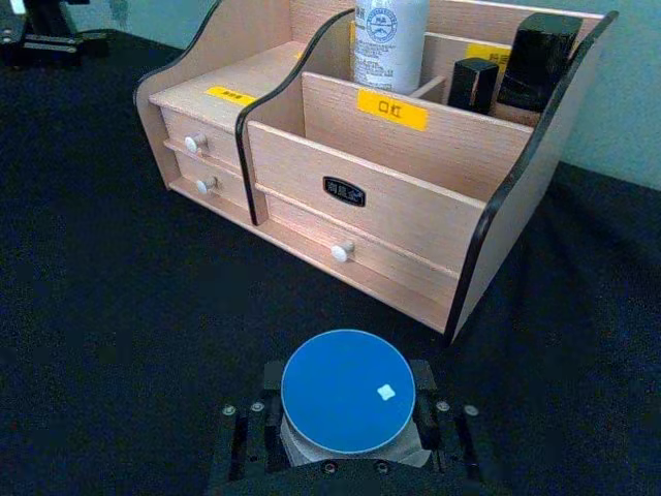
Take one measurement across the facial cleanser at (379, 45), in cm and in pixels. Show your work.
True span ≈ 4.3 cm
Opposite edges: (354, 45), (423, 47)
Span in the image = sqrt((423 - 354)^2 + (47 - 45)^2) = 69 px
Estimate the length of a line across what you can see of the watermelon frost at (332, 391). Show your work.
True span ≈ 4.6 cm
Opposite edges: (281, 391), (415, 391)
Span in the image = 415 - 281 = 134 px
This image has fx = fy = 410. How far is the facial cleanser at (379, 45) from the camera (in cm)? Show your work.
Depth = focal length * true span / span in the image = 410 * 4.3 / 69 = 25.6 cm
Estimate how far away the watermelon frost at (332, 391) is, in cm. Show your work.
Depth = focal length * true span / span in the image = 410 * 4.6 / 134 = 14.1 cm
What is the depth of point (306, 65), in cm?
28.4
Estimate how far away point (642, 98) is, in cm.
33.0
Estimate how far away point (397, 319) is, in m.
0.26
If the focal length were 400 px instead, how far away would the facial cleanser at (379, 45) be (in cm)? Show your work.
Depth = focal length * true span / span in the image = 400 * 4.3 / 69 = 24.9 cm
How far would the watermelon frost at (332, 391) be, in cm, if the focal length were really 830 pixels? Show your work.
Depth = focal length * true span / span in the image = 830 * 4.6 / 134 = 28.5 cm
